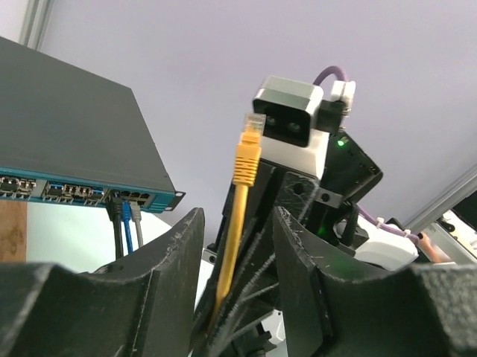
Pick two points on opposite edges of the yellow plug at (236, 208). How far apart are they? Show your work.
True size ≈ 12.1 cm
Endpoints: (215, 319), (256, 113)
Size in the image = √((256 - 215)² + (319 - 113)²) = 210 px
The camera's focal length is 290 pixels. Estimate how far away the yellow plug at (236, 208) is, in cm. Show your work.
Depth = focal length · true size / size in the image = 290 · 12.1 / 210 = 16.7 cm
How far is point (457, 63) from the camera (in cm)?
61.7
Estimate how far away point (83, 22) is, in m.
0.68
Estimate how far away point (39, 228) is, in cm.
58.1
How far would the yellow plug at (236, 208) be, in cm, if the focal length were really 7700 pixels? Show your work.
Depth = focal length · true size / size in the image = 7700 · 12.1 / 210 = 443.7 cm
